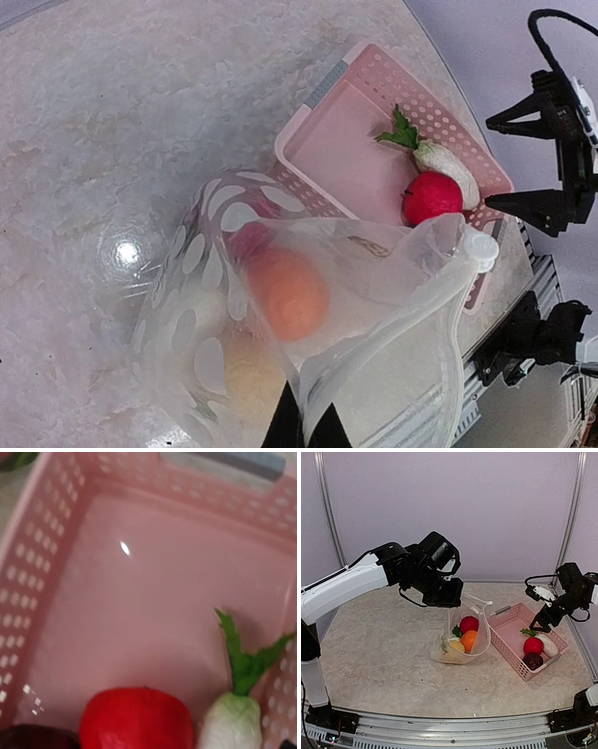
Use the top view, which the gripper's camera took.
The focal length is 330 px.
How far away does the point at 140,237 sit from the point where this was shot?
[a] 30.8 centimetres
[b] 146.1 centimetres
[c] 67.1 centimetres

[a] 30.8 centimetres

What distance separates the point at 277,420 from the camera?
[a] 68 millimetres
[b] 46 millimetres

[a] 68 millimetres

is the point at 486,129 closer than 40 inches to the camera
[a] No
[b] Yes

[b] Yes

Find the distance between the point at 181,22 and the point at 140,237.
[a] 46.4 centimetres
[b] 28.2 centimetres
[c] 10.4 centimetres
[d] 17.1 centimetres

[b] 28.2 centimetres

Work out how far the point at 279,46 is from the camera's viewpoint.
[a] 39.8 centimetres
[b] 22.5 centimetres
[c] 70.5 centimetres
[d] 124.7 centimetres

[a] 39.8 centimetres

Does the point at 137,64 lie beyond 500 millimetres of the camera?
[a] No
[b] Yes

[a] No

